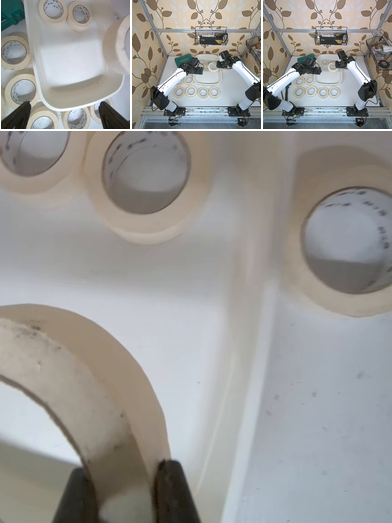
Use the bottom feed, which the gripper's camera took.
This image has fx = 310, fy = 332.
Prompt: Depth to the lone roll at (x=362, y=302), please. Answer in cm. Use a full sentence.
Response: The camera sees the lone roll at (x=362, y=302) at a depth of 28.7 cm.

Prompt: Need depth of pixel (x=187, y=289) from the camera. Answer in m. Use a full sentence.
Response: Pixel (x=187, y=289) sits 0.304 m from the camera.

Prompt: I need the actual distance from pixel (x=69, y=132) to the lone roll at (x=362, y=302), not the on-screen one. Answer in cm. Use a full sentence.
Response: distance from pixel (x=69, y=132) to the lone roll at (x=362, y=302) is roughly 29.2 cm

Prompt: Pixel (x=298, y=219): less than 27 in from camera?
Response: yes

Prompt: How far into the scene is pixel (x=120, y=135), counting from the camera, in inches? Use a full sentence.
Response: The z-distance from the camera to pixel (x=120, y=135) is 10.6 in.

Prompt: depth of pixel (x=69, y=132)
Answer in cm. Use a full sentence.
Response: Pixel (x=69, y=132) lies at roughly 26.8 cm from the camera.

